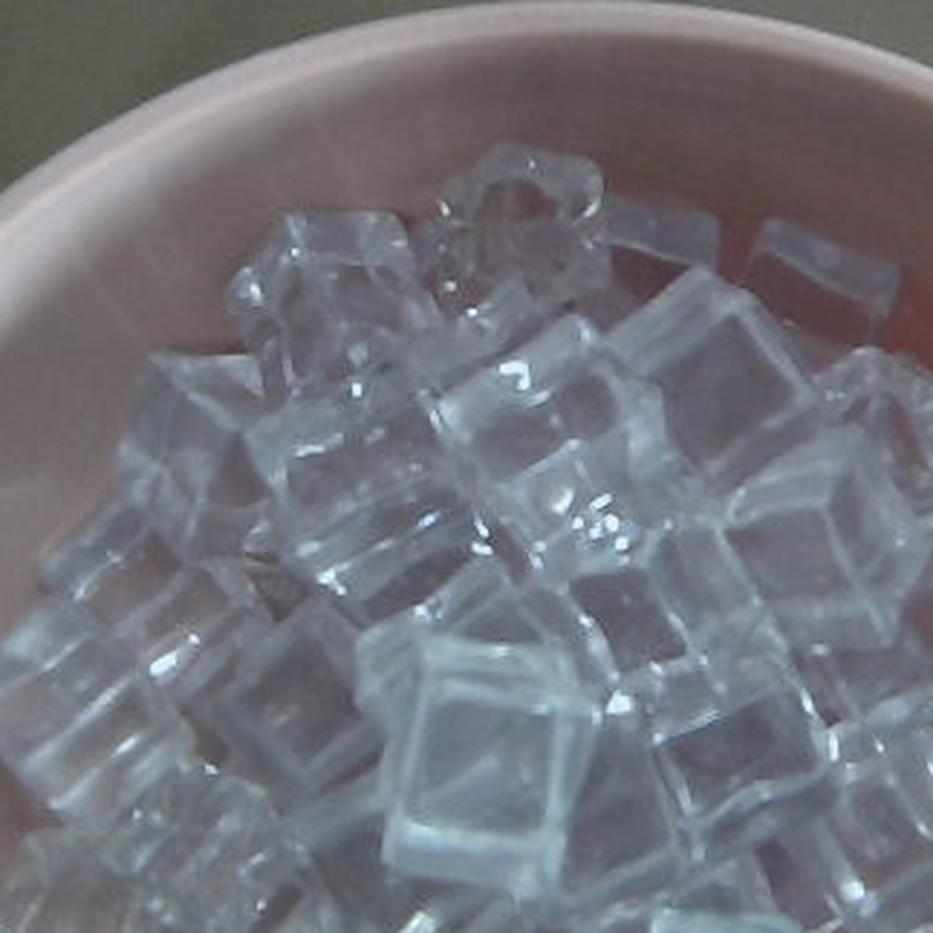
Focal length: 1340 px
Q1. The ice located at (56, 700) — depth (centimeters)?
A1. Relative to the camera, the ice located at (56, 700) sits at a depth of 18.7 centimeters.

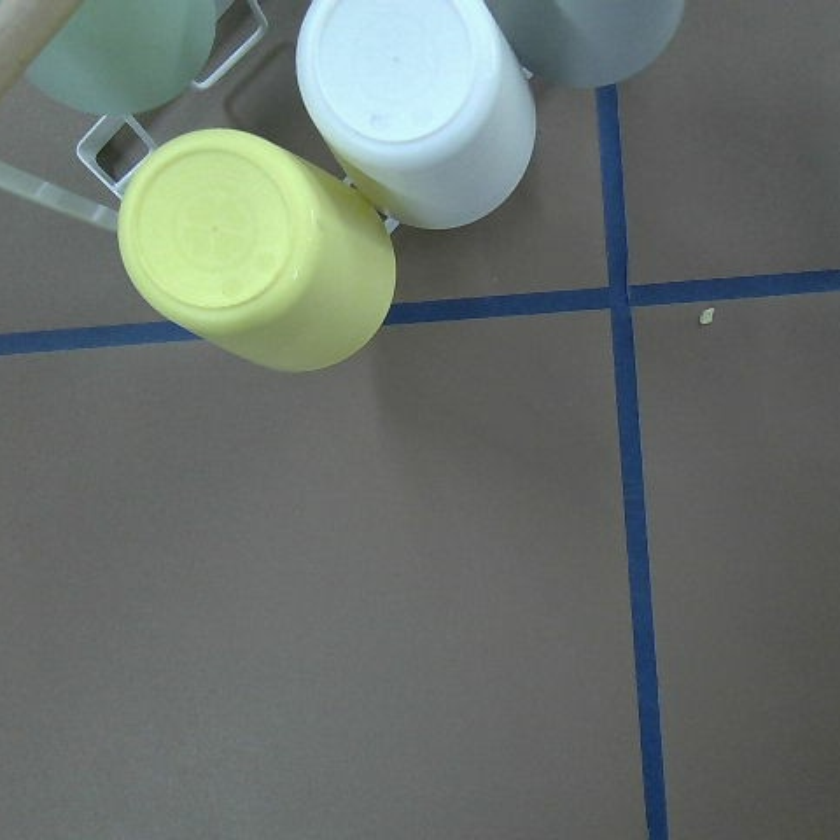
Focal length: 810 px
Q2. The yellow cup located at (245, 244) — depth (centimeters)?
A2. Relative to the camera, the yellow cup located at (245, 244) sits at a depth of 22.5 centimeters.

